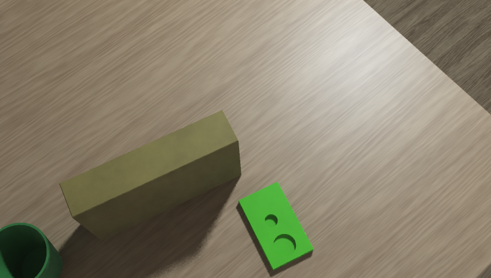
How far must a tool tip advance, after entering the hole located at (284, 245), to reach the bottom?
0.6 cm

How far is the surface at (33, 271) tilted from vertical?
90 deg

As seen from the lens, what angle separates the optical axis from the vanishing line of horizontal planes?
68 deg

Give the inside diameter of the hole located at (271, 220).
1.8 cm

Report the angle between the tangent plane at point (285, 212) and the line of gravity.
90 deg

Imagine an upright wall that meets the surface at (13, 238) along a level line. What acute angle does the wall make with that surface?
8 deg

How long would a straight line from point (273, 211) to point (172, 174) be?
17.5 cm

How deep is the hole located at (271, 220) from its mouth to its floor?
0.7 cm

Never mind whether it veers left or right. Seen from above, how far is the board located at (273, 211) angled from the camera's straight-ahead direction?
23 deg

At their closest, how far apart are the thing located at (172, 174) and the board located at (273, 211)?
3.5 cm

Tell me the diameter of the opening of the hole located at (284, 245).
3.2 cm

